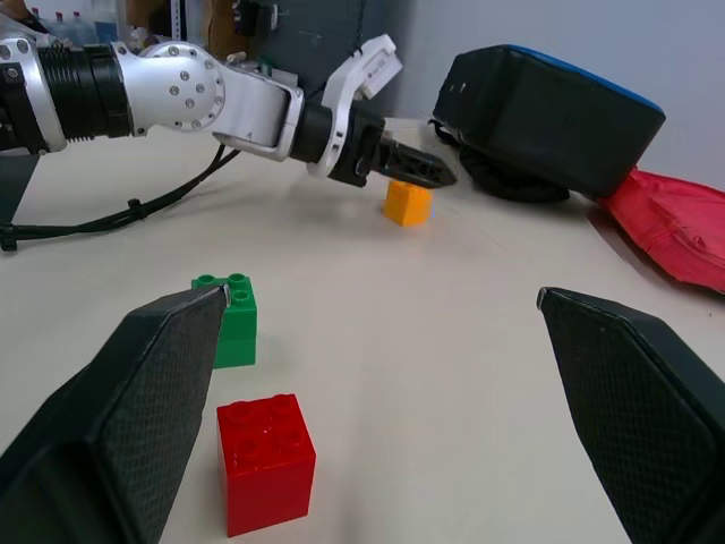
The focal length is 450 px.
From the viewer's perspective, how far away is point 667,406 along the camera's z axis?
0.202ft

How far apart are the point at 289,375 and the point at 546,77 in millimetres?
424

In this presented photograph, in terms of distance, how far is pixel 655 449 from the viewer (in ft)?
0.209

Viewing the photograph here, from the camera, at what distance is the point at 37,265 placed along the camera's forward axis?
0.290 m

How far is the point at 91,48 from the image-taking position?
0.929 feet

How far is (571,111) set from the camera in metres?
0.485

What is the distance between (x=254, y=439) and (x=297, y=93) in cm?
27.9

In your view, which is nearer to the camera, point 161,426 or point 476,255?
point 161,426

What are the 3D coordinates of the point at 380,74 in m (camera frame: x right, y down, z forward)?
(0.020, -0.168, 0.381)

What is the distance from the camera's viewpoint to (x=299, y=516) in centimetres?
17.8

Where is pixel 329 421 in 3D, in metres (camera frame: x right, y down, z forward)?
(-0.014, 0.074, 0.221)

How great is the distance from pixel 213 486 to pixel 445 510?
98mm

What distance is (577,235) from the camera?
50.2 centimetres

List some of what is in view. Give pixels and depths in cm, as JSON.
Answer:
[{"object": "red cube", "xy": [266, 459], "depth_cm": 15.8}]

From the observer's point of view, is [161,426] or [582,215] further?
[582,215]

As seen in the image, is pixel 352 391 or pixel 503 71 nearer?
pixel 352 391

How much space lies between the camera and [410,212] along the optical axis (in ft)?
1.433

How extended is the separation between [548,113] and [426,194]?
0.178m
